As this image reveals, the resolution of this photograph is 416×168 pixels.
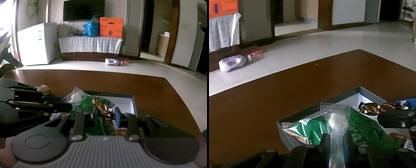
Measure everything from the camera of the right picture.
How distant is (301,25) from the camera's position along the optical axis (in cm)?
303.2

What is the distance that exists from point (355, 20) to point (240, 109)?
120.08 inches

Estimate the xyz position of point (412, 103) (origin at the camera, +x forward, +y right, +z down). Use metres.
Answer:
(0.165, 0.102, 0.019)

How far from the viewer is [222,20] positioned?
1403 mm

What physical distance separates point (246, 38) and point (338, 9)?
1.504m

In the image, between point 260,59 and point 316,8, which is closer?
point 260,59

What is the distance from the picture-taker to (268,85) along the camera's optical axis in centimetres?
40.8

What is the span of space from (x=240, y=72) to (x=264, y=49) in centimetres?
54.5

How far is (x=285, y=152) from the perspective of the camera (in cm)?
24.5

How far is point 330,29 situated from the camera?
2.763 m

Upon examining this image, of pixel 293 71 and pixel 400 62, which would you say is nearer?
pixel 293 71

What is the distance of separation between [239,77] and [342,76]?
3.985ft

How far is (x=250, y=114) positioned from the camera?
1.049 feet

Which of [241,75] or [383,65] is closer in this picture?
[383,65]

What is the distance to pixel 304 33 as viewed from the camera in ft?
8.478

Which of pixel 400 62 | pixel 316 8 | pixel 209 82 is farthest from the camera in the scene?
pixel 316 8

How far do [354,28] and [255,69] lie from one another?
197.8 centimetres

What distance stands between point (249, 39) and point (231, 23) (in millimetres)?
573

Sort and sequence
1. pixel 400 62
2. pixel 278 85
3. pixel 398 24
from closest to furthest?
pixel 278 85
pixel 400 62
pixel 398 24

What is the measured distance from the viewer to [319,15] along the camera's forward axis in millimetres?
2748

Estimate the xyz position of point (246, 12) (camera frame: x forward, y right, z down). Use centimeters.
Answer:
(187.4, -77.9, -81.2)

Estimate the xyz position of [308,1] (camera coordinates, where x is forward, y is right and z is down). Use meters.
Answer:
(3.087, -0.113, -1.501)

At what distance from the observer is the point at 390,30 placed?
2.952 m
